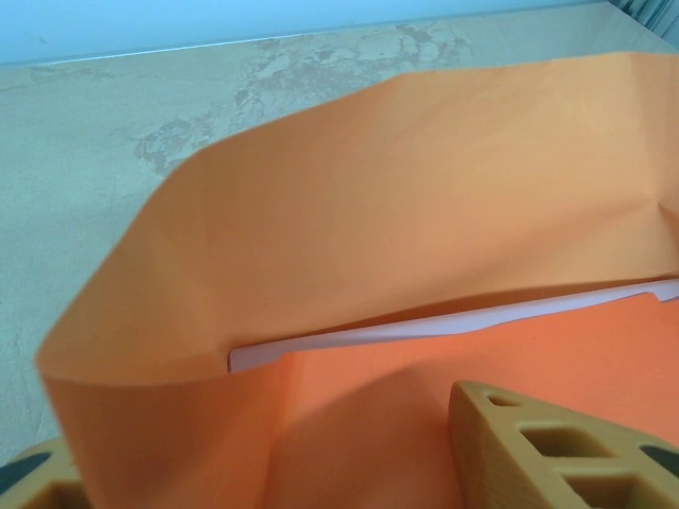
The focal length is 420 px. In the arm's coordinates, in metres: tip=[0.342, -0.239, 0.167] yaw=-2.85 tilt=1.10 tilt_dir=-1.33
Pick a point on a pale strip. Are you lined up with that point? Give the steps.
Pale strip: pixel (446, 322)
Where the gripper would land, going straight down: (307, 489)
Gap right in the image ≈ 0.029 m
Gap up in the image ≈ 0.024 m
Image right, in the arm's axes = (cos(yaw), sin(yaw)) = (cos(-2.85), sin(-2.85)) = (-0.958, -0.287)
Image up, in the arm's axes = (-sin(yaw), cos(yaw)) = (0.287, -0.958)
Move = gap right × image right + gap up × image up = 0.029 × (-0.958, -0.287) + 0.024 × (0.287, -0.958) = (-0.021, -0.031) m
Target = tip + move = (0.342, -0.239) + (-0.021, -0.031) = (0.321, -0.270) m
Length of the move = √((-0.021)² + (-0.031)²) = 0.037 m
Lined up (within 0.02 m)? 0.037 ≥ 0.02, so no
